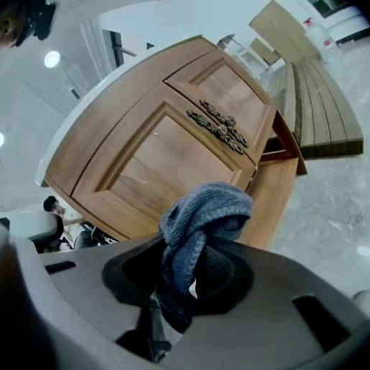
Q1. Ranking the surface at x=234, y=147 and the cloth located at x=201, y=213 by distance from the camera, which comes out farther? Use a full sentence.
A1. Depth comparison of the surface at x=234, y=147 and the cloth located at x=201, y=213: the farther is the surface at x=234, y=147.

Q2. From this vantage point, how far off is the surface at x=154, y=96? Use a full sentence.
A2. Looking through the camera, the surface at x=154, y=96 is about 163 mm away.

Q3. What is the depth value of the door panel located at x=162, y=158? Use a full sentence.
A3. The depth of the door panel located at x=162, y=158 is 186 mm.

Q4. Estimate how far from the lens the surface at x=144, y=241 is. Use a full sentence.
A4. In this image, the depth of the surface at x=144, y=241 is roughly 73 mm.

